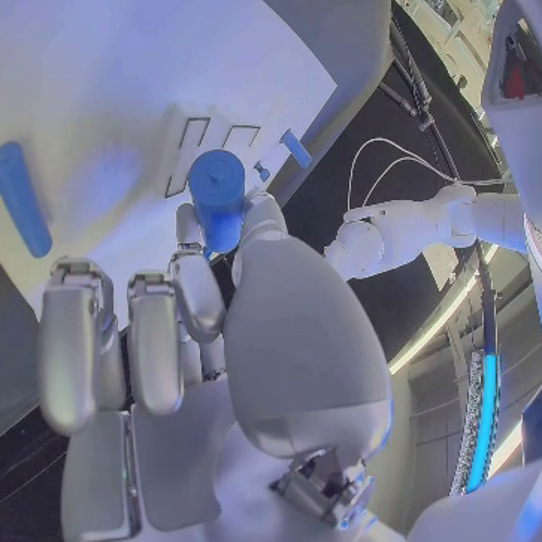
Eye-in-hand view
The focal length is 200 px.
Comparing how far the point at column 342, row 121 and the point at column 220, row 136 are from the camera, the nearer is the point at column 220, row 136.
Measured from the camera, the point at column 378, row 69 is three hundred seventy-nine millimetres away.
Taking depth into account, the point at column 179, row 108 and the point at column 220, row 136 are thirty-three millimetres apart.
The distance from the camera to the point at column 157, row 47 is fifty-six millimetres.
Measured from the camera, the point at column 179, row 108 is ninety-two millimetres away.
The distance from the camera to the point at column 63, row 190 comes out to sixty-one millimetres.
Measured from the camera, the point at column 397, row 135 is five hundred eighty-three millimetres away.
